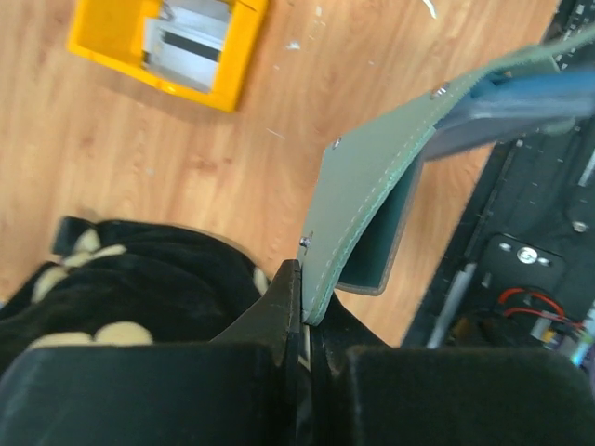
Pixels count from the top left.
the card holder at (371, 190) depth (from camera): 92 mm
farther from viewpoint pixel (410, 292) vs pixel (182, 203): Pixel (182, 203)
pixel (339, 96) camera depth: 414 mm
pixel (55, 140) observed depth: 549 mm
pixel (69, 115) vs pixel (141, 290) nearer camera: Pixel (141, 290)
